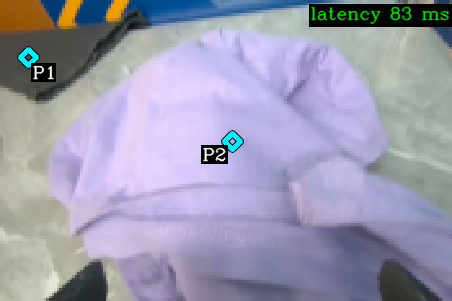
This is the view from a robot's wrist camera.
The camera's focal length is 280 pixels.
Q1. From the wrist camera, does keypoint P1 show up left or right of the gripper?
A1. left

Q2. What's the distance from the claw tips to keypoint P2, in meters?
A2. roughly 0.082 m

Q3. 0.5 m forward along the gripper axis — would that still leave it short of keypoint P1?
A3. no

